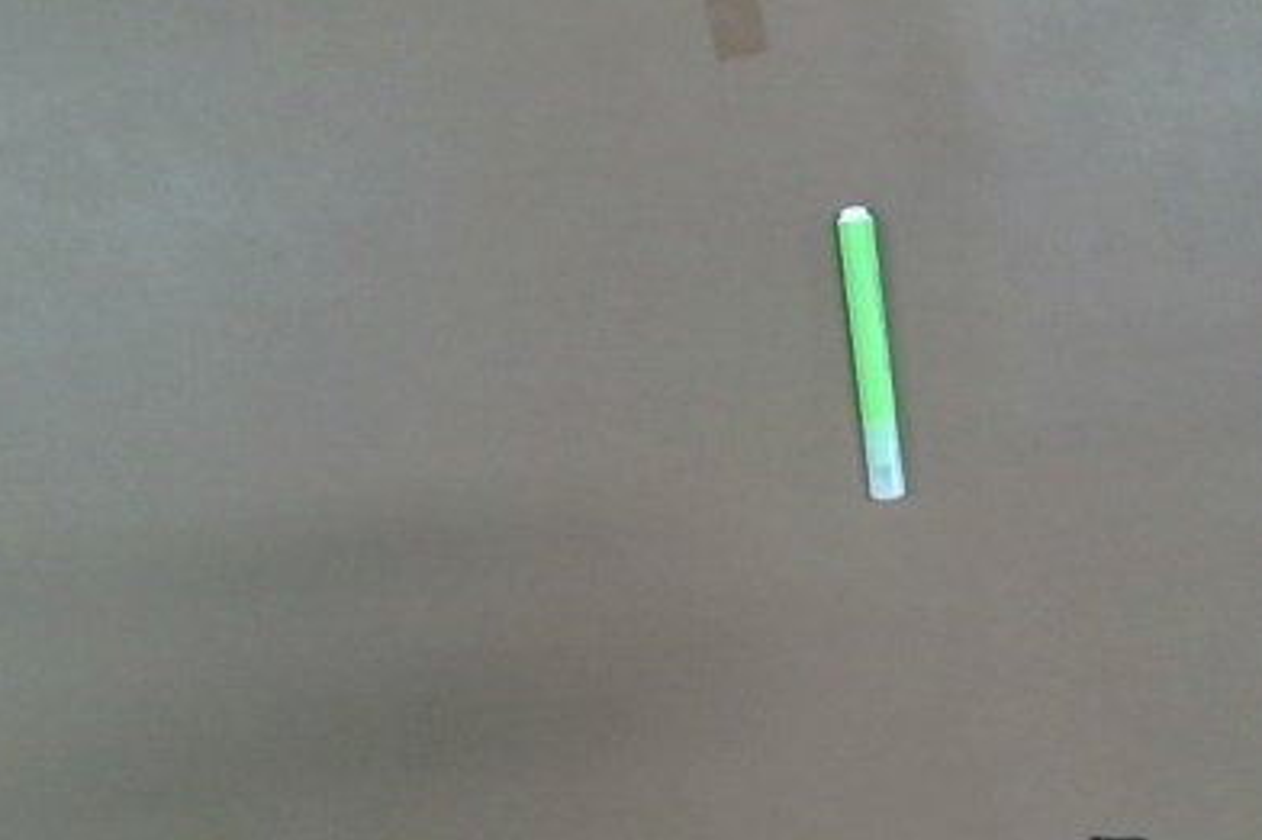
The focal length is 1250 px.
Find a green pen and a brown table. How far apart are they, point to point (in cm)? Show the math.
Green pen: at (870, 349), depth ≈ 56.8 cm
Brown table: at (246, 410), depth ≈ 58.0 cm
Difference across the image ≈ 29.2 cm
Depth difference = 58.0 − 56.8 = 1.2 cm
Straight-line distance = √(difference across the image² + depth difference²) = √(29.2² + 1.2²) = 29.2 cm
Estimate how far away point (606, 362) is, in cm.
57.4
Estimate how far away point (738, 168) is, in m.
0.563
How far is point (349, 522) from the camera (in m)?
0.585
